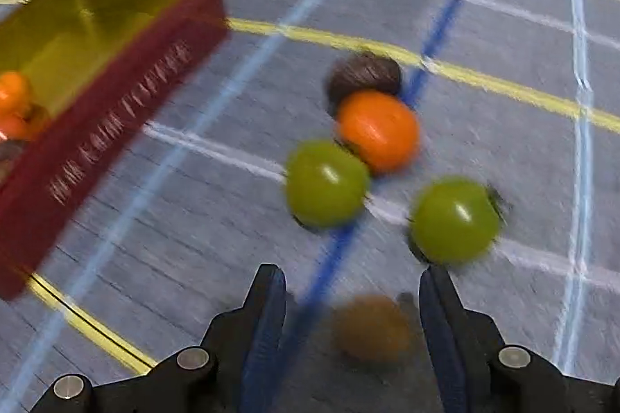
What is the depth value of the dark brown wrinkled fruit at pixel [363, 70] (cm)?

20.1 cm.

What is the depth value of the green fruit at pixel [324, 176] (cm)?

16.4 cm.

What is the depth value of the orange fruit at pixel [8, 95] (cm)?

21.5 cm.

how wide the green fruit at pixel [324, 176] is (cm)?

3.3 cm.

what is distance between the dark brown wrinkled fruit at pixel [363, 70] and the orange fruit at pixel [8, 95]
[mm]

235 mm.

